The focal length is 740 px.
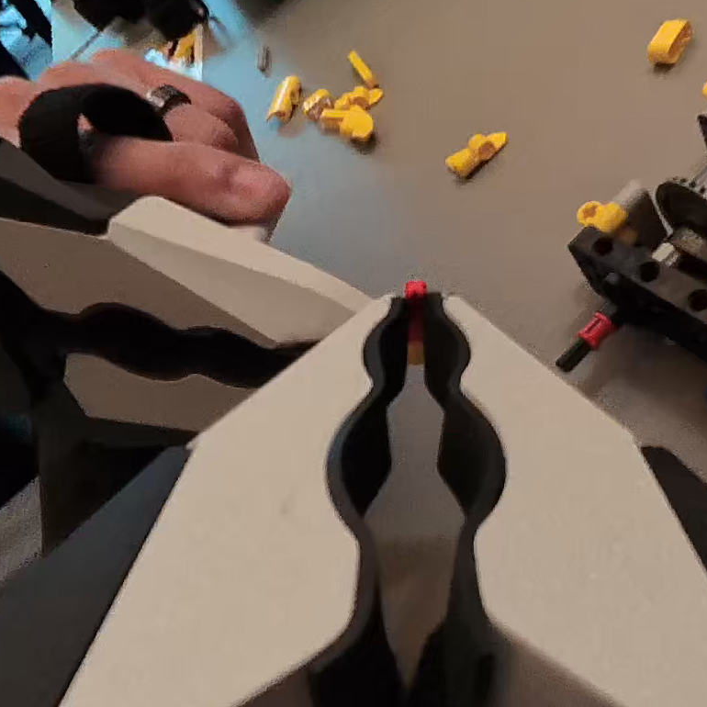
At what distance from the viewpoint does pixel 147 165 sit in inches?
7.13

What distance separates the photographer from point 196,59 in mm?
500

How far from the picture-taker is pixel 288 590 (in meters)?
0.08

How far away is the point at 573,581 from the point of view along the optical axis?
0.07 m

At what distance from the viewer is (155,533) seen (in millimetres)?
85

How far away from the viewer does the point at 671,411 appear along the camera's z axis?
0.18m

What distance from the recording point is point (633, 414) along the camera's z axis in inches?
7.25

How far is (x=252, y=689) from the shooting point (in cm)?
6.6
